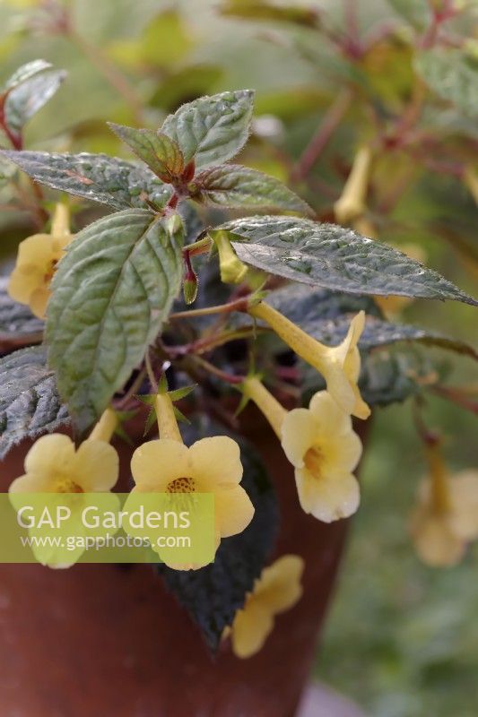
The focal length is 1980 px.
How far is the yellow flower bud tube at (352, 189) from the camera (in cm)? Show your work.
Edge pixels: (371, 149), (339, 223)
Real span ≈ 2.8 cm
Span in pixels = sqrt((371 - 339)^2 + (223 - 149)^2) = 81 px
Distance = focal length * real span / span in pixels = 1980 * 2.8 / 81 = 68.4 cm
